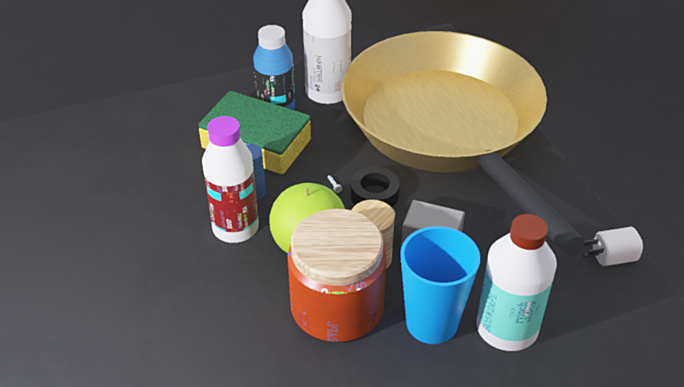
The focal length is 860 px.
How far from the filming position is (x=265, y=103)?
1.002 metres

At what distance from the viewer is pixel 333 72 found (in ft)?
3.374

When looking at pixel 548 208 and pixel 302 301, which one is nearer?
pixel 302 301

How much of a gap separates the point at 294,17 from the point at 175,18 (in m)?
0.355

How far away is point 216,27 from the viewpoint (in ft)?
8.266

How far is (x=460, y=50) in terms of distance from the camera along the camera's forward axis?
109.2cm

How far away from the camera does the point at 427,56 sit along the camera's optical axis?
1098 mm

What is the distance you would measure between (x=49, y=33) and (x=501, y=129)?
1.848 metres

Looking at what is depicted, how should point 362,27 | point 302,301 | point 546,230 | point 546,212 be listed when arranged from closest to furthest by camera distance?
point 546,230
point 302,301
point 546,212
point 362,27

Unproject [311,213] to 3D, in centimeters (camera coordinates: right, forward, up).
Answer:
(-2.9, 83.0, -1.9)

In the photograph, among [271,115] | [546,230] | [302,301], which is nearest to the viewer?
[546,230]

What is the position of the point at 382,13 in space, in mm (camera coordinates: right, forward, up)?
(122, 2573, 541)

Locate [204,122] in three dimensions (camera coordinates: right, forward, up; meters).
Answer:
(-0.157, 0.976, 0.080)

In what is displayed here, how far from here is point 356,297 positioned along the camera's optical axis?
2.485 feet

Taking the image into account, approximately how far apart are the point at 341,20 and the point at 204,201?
261 millimetres

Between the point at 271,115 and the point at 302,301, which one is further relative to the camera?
the point at 271,115

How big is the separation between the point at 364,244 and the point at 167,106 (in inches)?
15.94

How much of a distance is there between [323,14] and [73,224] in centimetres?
36.0

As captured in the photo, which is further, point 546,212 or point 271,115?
point 271,115

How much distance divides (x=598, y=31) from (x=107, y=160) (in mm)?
1883

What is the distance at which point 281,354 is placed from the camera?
0.794m

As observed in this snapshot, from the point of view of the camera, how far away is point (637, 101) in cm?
227.1

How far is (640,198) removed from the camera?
2.008 m
